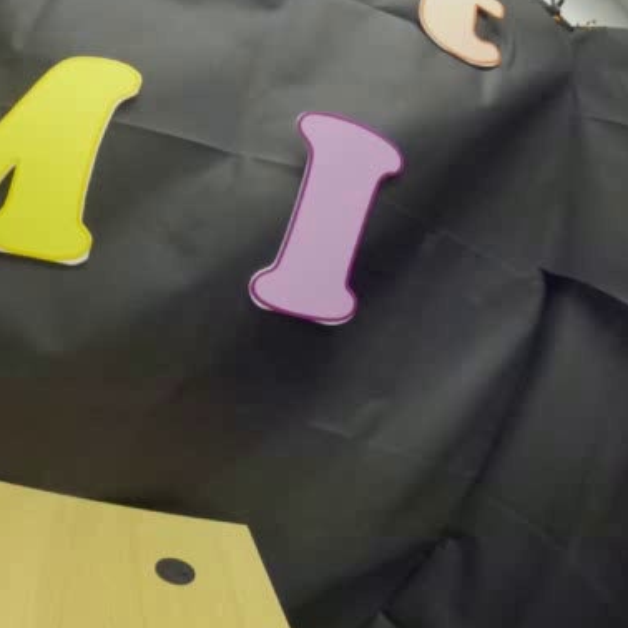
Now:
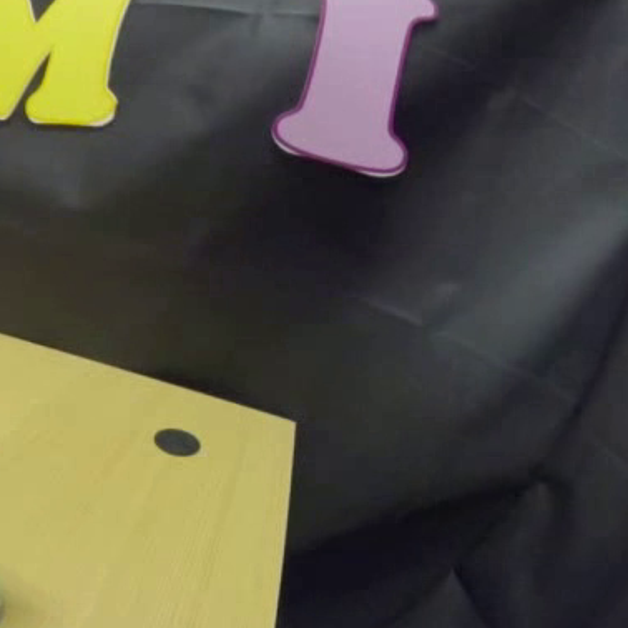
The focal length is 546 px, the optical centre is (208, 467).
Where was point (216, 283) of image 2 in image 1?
[181, 416]
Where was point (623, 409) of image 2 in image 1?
[516, 481]
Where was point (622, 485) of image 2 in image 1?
[521, 540]
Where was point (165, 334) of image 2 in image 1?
[130, 465]
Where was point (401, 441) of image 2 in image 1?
[336, 531]
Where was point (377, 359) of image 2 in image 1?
[319, 469]
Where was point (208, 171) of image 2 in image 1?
[179, 310]
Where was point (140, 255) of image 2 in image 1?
[107, 391]
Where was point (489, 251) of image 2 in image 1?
[412, 370]
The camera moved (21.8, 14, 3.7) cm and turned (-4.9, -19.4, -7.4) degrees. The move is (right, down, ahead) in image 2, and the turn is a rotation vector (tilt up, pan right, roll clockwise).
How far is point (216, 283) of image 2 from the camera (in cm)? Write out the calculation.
Match in image 1: (181, 416)
Lens distortion: too large to triangulate
Depth: about 67.4 cm
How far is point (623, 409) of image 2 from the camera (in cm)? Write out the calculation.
Match in image 1: (516, 481)
Lens distortion: too large to triangulate
Depth: about 59.0 cm
